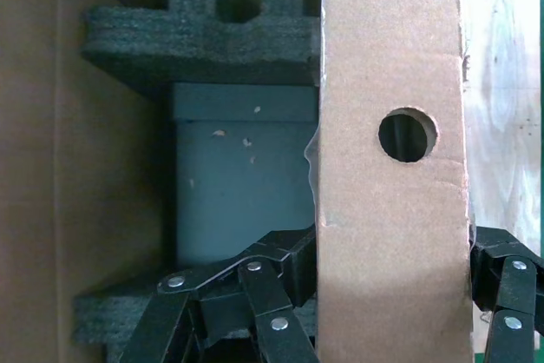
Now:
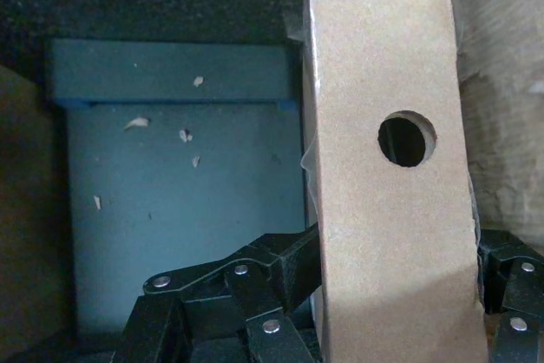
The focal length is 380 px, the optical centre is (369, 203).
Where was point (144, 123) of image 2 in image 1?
[222, 133]
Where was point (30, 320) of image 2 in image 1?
[151, 253]
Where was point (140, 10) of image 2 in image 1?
[227, 69]
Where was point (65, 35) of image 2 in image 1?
[181, 80]
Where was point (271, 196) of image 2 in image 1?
[300, 185]
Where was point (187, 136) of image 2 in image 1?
[248, 143]
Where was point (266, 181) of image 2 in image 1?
[298, 175]
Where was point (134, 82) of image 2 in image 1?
[218, 108]
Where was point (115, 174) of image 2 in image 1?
[203, 166]
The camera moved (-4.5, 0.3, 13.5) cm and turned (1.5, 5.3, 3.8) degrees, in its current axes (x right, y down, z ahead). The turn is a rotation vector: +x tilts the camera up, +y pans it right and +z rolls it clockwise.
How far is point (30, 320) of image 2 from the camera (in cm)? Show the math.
Match in image 1: (151, 253)
Lens distortion: small
Without the rotation = (151, 253) rotated by (-1.5, -5.3, -3.8) degrees = (105, 283)
Disparity in x = 105 - 30 = 75 px
Pixels from centre = 105 - 369 = -264 px
Depth = (focal length * move right - pixels from centre * move ahead) / disparity = (380 * (-4.5) - (-264) * 13.5) / 75 = (-1710 - (-3564)) / 75 = 1854 / 75 = 24.7 cm
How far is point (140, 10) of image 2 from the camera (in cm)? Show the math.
Match in image 1: (227, 69)
Lens distortion: small
Without the rotation = (227, 69) rotated by (-1.5, -5.3, -3.8) degrees = (178, 86)
Disparity in y = 86 - 10 = 76 px
Pixels from centre = 86 - 203 = -117 px
Depth = (focal length * move down - pixels from centre * move ahead) / disparity = (380 * 0.3 - (-117) * 13.5) / 76 = (114 - (-1579.5)) / 76 = 1693.5 / 76 = 22.3 cm
